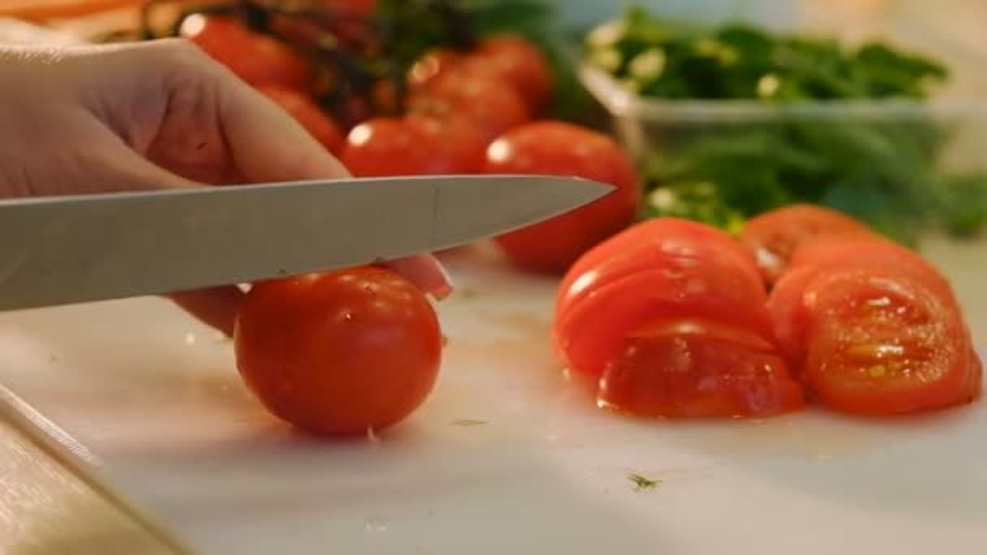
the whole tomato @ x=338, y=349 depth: 57 centimeters
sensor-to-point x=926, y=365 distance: 60 centimeters
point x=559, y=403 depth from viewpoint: 61 centimeters
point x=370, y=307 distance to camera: 57 centimeters
